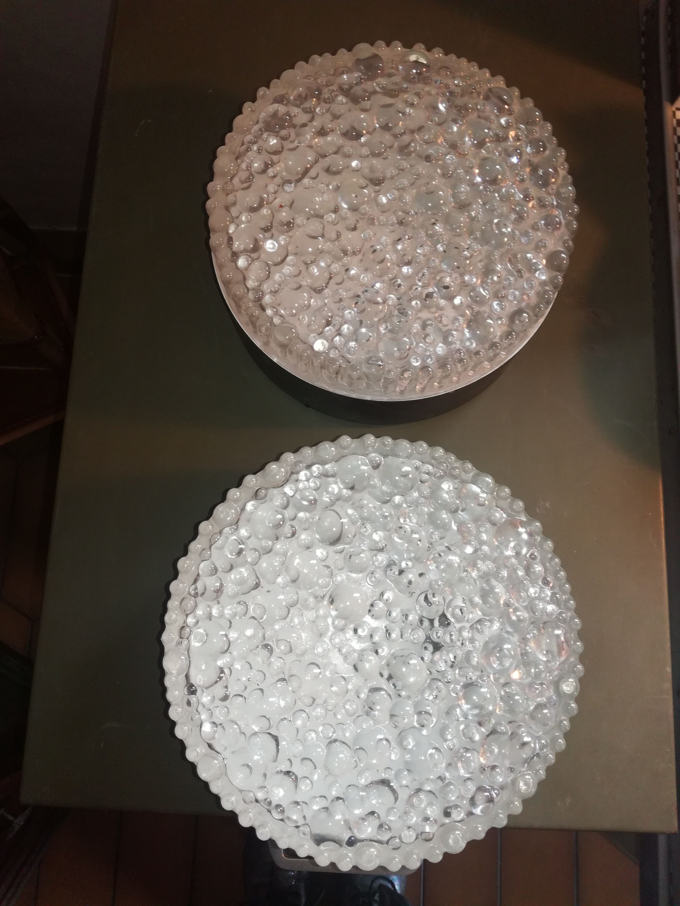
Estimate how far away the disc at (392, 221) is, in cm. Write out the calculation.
Edge pixels: (207, 221), (577, 221)
Real size ≈ 31.4 cm
Size in the image = 577 - 207 = 370 px
Focal length ≈ 710 px
Depth = focal length * real size / size in the image = 710 * 31.4 / 370 = 60.3 cm
